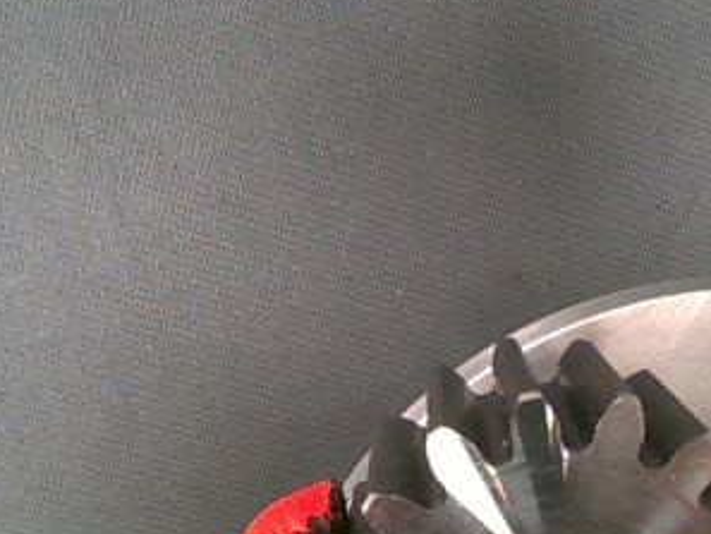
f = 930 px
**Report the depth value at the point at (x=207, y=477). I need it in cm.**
13.7

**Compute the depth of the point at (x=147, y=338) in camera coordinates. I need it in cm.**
13.3

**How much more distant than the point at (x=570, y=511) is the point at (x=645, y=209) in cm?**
5.0

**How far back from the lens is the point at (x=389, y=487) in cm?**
8.6

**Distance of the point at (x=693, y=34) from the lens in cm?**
12.6

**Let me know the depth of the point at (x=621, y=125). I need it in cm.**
12.9

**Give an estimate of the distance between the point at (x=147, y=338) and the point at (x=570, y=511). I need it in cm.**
7.2

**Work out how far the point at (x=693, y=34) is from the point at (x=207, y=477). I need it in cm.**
9.3

